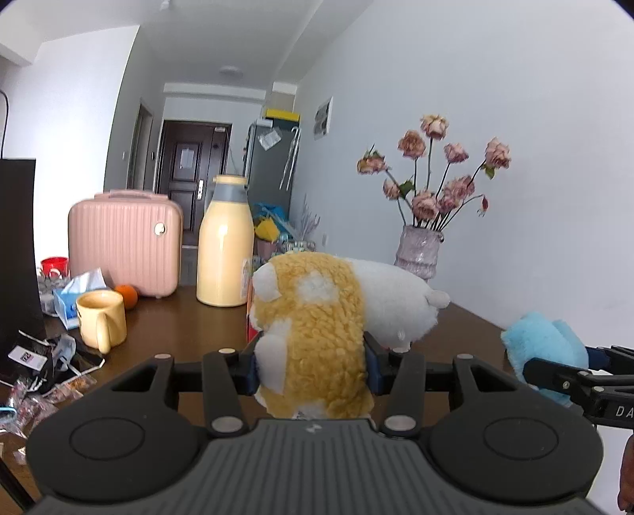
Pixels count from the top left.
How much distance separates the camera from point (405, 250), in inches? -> Roughly 34.4 in.
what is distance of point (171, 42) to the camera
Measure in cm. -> Roughly 235.5 cm.
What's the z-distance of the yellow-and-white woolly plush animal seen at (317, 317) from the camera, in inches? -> Roughly 4.7 in.
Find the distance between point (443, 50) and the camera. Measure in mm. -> Roughly 958 mm.
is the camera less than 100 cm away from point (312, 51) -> No.
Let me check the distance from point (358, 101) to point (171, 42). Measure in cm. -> Roughly 245.3 cm.
